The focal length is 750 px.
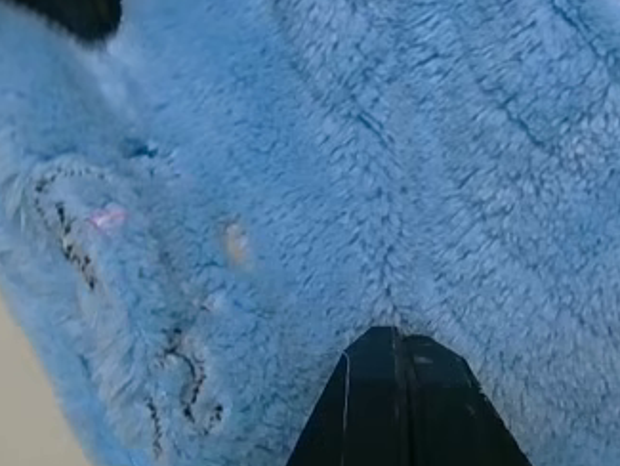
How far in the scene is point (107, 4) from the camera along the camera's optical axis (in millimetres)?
144

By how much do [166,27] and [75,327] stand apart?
6.3cm

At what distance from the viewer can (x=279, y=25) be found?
0.504 feet

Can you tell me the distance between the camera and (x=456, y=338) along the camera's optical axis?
0.132 metres

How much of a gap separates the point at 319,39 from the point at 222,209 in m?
0.041

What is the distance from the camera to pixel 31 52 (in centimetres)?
14.0

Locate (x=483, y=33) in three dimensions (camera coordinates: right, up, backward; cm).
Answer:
(3.4, 3.9, -15.2)

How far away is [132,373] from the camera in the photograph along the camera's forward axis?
0.394ft

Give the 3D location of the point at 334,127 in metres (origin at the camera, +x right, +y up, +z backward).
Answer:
(0.005, 0.020, -0.147)

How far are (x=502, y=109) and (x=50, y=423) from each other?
10.0cm

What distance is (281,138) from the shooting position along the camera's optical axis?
146 millimetres

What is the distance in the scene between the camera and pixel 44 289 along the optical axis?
0.399 feet

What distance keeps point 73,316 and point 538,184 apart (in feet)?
0.289

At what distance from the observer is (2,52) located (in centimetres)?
13.8

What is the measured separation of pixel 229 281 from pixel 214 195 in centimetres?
1.7

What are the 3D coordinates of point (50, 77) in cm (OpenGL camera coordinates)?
(-4.7, 2.8, -14.0)

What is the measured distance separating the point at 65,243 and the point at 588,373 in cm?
9.2

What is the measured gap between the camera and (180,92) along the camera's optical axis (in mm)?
147
